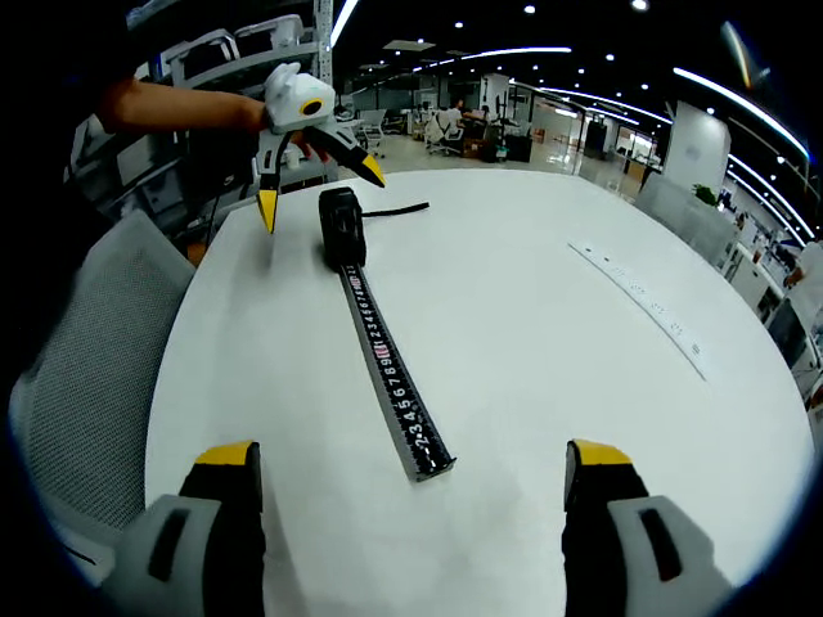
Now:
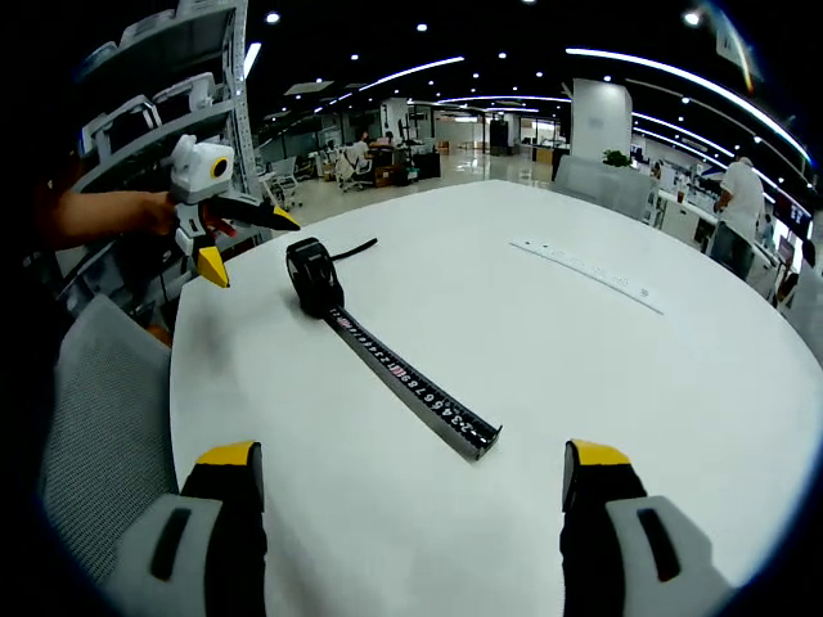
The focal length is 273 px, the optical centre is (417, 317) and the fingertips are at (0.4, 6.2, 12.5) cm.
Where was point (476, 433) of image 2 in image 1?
[429, 454]
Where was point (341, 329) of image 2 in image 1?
[348, 289]
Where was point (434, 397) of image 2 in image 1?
[404, 394]
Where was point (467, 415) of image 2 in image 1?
[428, 428]
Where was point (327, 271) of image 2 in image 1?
[351, 225]
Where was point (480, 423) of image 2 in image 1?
[437, 443]
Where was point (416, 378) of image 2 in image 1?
[396, 365]
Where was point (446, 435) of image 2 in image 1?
[398, 443]
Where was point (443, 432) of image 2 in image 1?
[396, 438]
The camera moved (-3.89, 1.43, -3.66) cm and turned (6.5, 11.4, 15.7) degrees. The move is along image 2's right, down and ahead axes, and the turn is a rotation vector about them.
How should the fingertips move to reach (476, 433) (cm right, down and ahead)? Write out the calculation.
In image 1: (429, 454)
Lens distortion: small
Without the rotation = (429, 454) rotated by (-6.5, -11.4, -15.7) degrees = (418, 493)
Shift in y = 493 - 433 = 60 px
Pixels from centre = 493 - 317 = 176 px
Depth = (focal length * move down - pixels from centre * move ahead) / shift = (273 * 1.43 - 176 * (-3.66)) / 60 = (390.39 - (-644.16)) / 60 = 1034.55 / 60 = 17.2 cm
Right of the camera: about 4.1 cm
Down from the camera: about 8.0 cm
From the fingertips = (right, down, depth) - fingertips = (4.1, 8.0, 17.2) - (0.4, 6.2, 12.5) = (3.7, 1.8, 4.7) cm
Between the fingers? no
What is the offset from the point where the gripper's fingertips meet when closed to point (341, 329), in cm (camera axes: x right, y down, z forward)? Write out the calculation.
In image 1: (348, 289)
Lens distortion: small
Without the rotation = (348, 289) rotated by (-6.5, -11.4, -15.7) degrees = (286, 348)
Shift in x = 286 - 341 = -55 px
Pixels from centre = 286 - 417 = -131 px
Depth = (focal length * move right - pixels from centre * move ahead) / shift = (273 * (-3.89) - (-131) * (-3.66)) / (-55) = (-1061.97 - 479.46) / (-55) = -1541.43 / (-55) = 28.0 cm
Right of the camera: about -8.0 cm
Down from the camera: about 1.2 cm
From the fingertips = (right, down, depth) - fingertips = (-8.0, 1.2, 28.0) - (0.4, 6.2, 12.5) = (-8.4, -5.0, 15.5) cm
Between the fingers? no
